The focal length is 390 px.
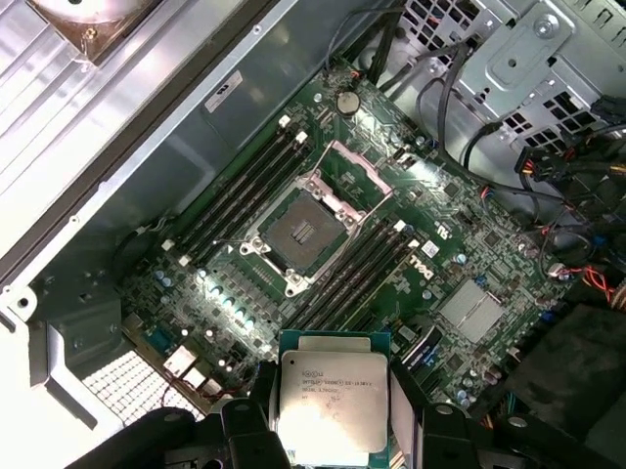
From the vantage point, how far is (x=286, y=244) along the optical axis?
345 millimetres

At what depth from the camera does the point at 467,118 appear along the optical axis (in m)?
0.368

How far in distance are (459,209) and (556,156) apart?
93 millimetres

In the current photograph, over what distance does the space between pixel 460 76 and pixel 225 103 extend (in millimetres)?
165

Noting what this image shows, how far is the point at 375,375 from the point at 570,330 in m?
0.245

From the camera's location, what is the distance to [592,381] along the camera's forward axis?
0.259 m

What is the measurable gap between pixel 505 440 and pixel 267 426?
6.3 cm

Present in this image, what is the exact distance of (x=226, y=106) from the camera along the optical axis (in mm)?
259

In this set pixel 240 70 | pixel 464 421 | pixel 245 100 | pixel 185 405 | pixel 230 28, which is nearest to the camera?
pixel 464 421

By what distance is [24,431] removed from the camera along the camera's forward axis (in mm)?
211

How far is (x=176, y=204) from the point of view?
1.109ft

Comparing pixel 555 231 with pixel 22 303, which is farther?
pixel 555 231

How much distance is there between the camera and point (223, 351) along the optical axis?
0.346m

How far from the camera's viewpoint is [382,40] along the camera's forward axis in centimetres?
36.1

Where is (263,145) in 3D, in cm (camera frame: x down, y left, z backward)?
(-8.7, 4.2, -34.7)

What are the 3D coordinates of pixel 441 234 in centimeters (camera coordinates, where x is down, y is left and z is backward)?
(-0.6, -11.9, -35.2)

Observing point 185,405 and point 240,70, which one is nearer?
point 240,70

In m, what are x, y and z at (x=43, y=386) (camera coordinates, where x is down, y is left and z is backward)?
(0.080, 0.148, -0.212)

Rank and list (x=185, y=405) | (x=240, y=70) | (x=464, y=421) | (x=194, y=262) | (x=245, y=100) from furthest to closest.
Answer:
1. (x=194, y=262)
2. (x=185, y=405)
3. (x=245, y=100)
4. (x=240, y=70)
5. (x=464, y=421)

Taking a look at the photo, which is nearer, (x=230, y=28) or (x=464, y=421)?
(x=464, y=421)

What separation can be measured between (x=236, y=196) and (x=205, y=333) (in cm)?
12.3

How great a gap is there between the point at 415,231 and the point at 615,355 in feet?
0.554

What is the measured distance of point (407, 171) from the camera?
352mm
